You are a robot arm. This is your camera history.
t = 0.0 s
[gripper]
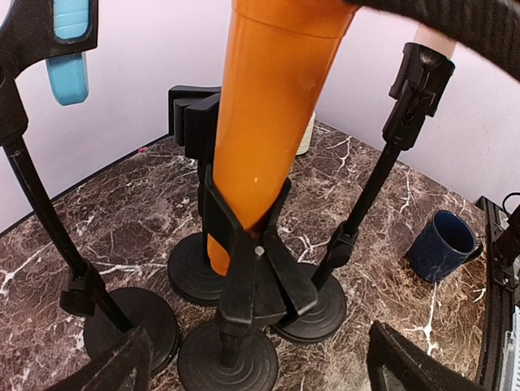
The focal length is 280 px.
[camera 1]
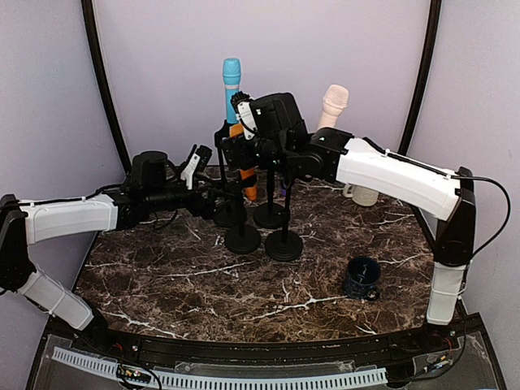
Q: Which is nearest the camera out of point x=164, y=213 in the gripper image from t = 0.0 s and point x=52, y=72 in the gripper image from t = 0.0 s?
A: Point x=52, y=72 in the gripper image from t = 0.0 s
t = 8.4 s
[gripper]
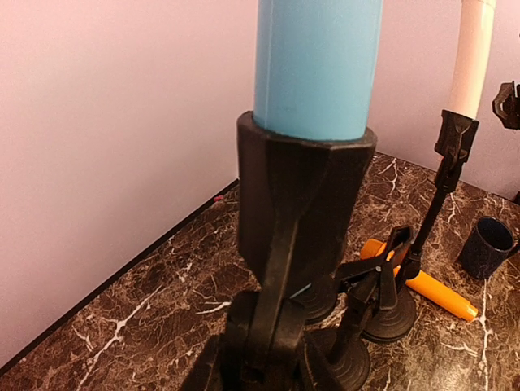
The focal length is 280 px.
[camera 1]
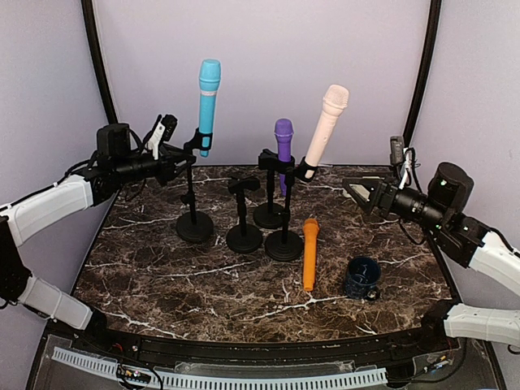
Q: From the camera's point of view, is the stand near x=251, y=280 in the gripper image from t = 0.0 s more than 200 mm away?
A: No
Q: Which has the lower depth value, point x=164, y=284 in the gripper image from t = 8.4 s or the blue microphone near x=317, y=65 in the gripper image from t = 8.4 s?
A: The blue microphone near x=317, y=65 in the gripper image from t = 8.4 s
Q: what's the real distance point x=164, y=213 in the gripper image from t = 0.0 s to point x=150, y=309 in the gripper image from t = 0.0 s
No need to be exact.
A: 167 mm
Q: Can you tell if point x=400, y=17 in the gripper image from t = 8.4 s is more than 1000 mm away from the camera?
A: No
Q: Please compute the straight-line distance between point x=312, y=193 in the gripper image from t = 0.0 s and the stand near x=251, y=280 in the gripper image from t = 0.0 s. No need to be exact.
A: 401 mm
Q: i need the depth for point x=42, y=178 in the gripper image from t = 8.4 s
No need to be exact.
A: 330 mm
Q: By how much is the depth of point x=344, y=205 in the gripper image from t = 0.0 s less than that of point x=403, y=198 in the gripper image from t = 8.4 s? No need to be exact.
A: 101 mm
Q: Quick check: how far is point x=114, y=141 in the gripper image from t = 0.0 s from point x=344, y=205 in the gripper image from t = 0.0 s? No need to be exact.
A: 454 mm
